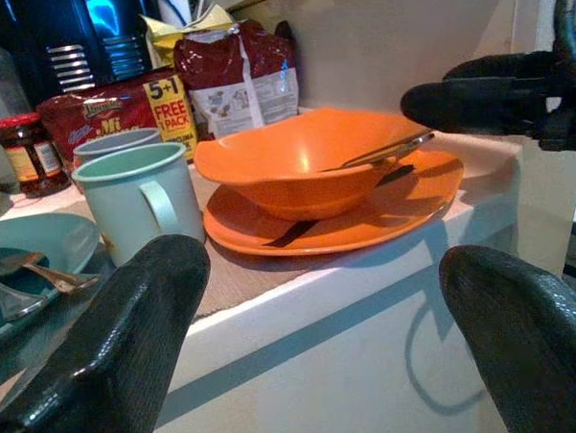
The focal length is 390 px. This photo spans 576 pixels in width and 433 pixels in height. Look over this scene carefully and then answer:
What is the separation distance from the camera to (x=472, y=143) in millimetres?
343

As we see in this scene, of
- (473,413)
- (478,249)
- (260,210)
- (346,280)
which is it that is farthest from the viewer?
(473,413)

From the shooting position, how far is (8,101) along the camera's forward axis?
53.2cm

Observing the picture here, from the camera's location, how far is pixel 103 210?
10.58 inches

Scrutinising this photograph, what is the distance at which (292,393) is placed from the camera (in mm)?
307

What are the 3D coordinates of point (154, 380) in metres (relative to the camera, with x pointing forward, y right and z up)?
(0.073, -0.025, -0.031)

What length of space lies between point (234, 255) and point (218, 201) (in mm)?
91

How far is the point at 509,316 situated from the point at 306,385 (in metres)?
0.266

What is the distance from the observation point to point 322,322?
291mm

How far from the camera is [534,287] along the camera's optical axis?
6.9 cm

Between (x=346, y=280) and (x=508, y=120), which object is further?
(x=346, y=280)

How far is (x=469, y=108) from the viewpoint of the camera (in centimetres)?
20.7

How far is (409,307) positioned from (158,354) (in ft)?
0.969

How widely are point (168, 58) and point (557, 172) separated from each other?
1.737 feet

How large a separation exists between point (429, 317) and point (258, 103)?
36.8cm

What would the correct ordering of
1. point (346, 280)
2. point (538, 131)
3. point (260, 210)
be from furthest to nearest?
point (260, 210) > point (346, 280) > point (538, 131)

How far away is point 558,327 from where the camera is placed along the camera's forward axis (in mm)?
62

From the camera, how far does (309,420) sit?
33.0cm

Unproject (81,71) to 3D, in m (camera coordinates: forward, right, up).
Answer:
(0.634, -0.334, 0.235)

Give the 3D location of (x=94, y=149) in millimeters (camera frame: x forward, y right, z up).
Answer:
(388, -192, 66)

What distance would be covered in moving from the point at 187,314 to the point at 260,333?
0.168 metres

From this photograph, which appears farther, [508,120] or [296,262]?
[296,262]
